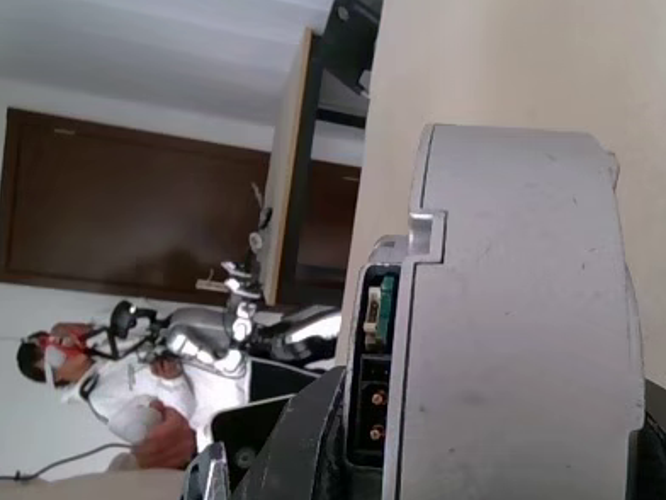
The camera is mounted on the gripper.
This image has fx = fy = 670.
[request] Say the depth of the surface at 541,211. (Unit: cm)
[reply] The depth is 8.2cm.
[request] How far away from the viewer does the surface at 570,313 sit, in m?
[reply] Roughly 0.072m.
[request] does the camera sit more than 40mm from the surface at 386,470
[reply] Yes
